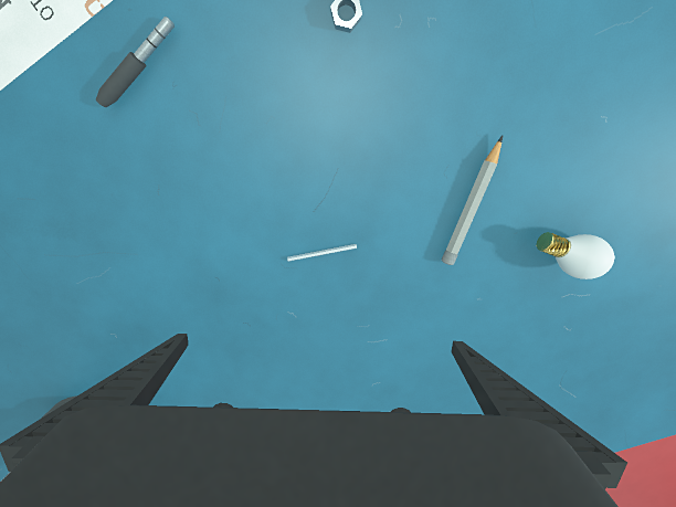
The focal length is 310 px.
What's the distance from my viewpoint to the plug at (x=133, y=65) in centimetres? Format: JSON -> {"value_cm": 17.7}
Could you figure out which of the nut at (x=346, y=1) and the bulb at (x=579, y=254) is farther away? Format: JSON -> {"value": "bulb"}
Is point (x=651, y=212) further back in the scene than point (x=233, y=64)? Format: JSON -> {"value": true}
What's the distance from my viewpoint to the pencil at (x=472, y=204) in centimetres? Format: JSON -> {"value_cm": 21.3}
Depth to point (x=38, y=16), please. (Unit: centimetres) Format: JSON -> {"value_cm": 17.4}
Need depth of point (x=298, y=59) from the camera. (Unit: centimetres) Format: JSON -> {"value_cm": 18.7}
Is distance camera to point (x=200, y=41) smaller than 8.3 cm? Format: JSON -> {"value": false}
